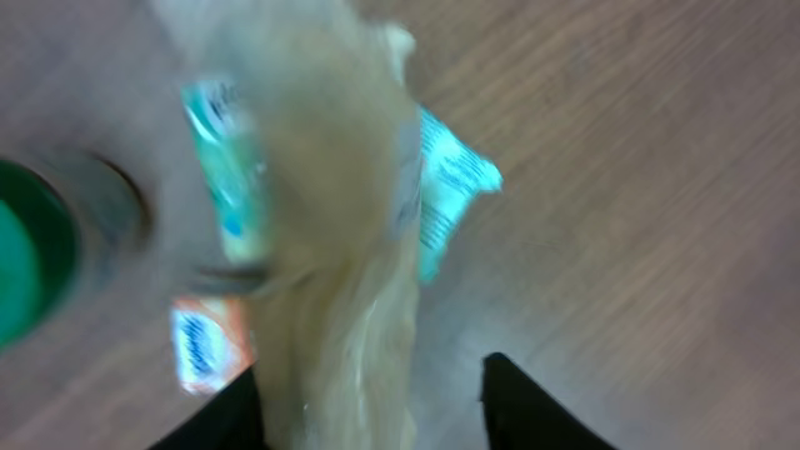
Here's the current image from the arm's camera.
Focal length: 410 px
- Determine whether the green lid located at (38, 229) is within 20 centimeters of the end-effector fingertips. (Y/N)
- Y
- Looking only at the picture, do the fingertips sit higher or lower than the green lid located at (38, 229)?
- lower
